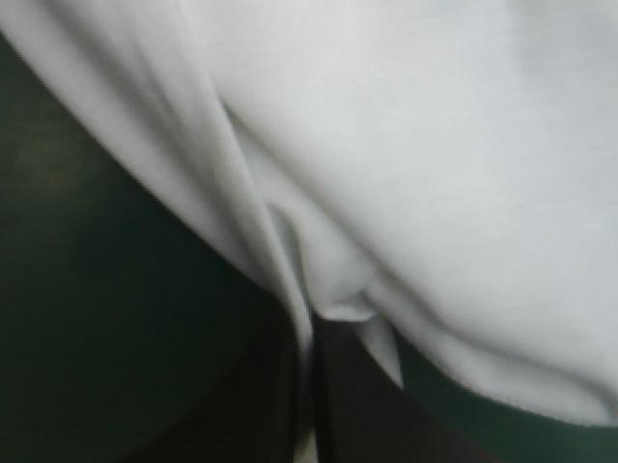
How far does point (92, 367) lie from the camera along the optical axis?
0.364ft

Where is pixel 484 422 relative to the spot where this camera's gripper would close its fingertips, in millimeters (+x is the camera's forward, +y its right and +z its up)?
(3, 44, -23)

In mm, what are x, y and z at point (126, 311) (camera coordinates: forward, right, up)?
(105, -39, -23)

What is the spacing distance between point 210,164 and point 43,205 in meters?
0.036

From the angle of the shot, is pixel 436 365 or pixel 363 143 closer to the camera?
pixel 363 143

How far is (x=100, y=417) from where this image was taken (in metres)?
0.117

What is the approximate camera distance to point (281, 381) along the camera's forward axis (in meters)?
0.080

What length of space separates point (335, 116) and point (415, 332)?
0.052 meters

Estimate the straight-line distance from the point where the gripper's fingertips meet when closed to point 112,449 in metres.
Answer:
0.058

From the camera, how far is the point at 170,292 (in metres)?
0.104

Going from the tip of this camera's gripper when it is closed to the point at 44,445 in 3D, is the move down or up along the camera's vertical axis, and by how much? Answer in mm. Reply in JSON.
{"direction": "down", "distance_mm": 27}

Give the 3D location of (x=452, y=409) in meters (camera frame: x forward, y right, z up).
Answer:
(0.120, 0.037, -0.051)

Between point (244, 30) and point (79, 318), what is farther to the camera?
point (79, 318)

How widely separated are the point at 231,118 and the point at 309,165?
1.7 centimetres

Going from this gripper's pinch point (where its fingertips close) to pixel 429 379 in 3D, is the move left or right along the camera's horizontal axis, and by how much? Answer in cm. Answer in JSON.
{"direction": "right", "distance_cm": 2.9}

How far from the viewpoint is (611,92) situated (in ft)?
0.306

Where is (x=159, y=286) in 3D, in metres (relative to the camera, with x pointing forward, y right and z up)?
(0.103, -0.031, -0.017)

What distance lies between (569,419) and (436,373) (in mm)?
35

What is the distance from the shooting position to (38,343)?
4.25 inches

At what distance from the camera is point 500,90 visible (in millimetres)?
92

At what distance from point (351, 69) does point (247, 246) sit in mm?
40

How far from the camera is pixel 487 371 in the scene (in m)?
0.110

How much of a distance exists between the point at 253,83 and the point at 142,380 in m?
0.075

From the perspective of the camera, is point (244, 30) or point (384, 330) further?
point (384, 330)

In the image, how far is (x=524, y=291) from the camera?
0.330 ft
